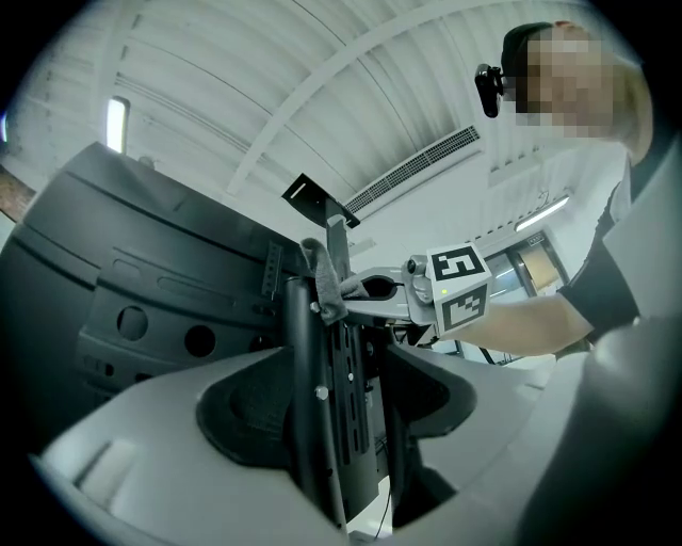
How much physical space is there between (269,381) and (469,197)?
83.10 inches

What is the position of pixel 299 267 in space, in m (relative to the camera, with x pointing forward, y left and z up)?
(0.389, 0.099, 0.005)

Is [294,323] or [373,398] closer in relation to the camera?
[294,323]

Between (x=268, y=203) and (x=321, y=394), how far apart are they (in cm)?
189.9

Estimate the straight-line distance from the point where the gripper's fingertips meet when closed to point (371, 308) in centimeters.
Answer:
8.4

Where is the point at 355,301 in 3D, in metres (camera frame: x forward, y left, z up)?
(0.200, -0.019, -0.041)

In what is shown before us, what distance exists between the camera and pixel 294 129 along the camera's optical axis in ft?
3.406

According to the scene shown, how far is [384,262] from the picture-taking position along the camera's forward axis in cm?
312.7

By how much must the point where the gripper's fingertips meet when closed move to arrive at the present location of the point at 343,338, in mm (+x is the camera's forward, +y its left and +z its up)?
(156, 2, -67)

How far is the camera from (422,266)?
190mm

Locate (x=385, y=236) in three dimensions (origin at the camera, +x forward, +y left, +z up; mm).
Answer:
(1894, -547, 399)

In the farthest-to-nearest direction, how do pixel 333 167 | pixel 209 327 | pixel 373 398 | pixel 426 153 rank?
pixel 333 167, pixel 426 153, pixel 373 398, pixel 209 327

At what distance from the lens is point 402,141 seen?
117.5 cm

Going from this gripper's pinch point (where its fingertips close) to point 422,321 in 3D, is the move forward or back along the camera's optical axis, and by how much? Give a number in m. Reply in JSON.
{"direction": "forward", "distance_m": 0.049}

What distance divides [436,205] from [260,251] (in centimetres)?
176.9

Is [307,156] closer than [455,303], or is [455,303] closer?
[455,303]

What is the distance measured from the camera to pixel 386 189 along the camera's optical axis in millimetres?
1314

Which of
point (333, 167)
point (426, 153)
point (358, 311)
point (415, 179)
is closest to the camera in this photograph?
point (358, 311)

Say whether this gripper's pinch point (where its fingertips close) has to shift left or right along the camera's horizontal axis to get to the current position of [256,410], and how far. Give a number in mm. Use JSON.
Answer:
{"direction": "left", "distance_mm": 46}

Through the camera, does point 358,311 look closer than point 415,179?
Yes

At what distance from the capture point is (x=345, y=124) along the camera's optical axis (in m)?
1.041

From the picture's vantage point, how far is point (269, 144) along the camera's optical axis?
1.110 metres

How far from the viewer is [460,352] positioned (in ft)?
8.536

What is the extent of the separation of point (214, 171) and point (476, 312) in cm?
195.8

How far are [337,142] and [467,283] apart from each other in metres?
1.519

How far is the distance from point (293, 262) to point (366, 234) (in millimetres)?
1549

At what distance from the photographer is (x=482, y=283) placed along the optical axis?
12.8 centimetres
